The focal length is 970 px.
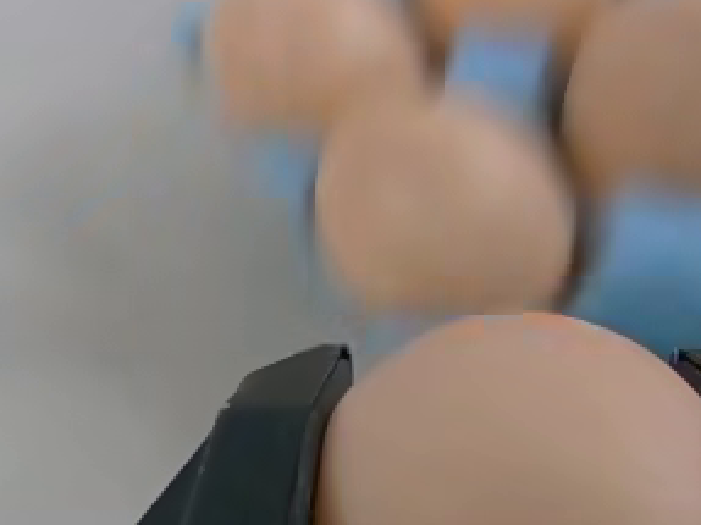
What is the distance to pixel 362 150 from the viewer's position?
0.141m

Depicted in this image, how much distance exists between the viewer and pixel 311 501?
0.072 metres

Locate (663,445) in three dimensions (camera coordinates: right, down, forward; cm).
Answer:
(2.3, 1.3, 6.8)

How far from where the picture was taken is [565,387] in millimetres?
72

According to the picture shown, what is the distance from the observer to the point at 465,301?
136 millimetres

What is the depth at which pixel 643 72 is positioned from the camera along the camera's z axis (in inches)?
6.02

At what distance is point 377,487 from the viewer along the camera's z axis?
2.75 inches

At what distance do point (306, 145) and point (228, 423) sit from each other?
0.284 feet

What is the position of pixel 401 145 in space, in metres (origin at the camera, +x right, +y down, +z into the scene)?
(0.007, -0.017, 0.139)

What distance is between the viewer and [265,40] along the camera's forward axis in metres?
0.163

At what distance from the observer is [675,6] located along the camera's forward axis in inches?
6.03

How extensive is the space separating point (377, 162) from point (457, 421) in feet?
0.242

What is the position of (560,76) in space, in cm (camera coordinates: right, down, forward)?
(3.7, -3.2, 16.8)

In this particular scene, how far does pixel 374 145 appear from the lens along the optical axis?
0.461 feet

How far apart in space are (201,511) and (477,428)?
0.020m

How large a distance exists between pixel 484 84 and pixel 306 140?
0.101 feet
